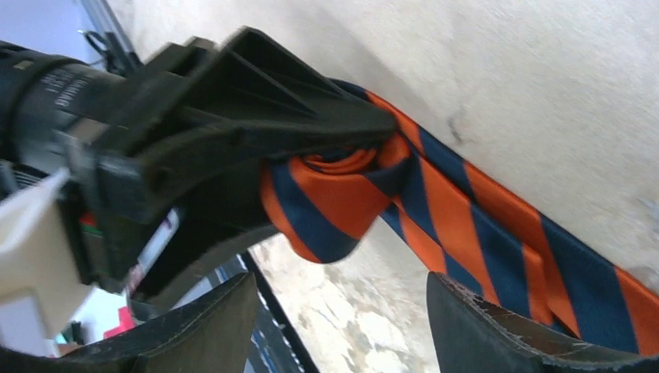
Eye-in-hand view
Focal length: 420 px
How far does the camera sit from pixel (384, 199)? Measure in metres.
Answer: 0.181 m.
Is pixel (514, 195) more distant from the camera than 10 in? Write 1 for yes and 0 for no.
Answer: 0
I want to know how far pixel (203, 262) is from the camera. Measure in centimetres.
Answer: 17.7 cm.
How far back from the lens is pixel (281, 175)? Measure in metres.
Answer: 0.169 m.
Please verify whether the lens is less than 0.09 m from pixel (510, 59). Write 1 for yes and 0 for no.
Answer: 0
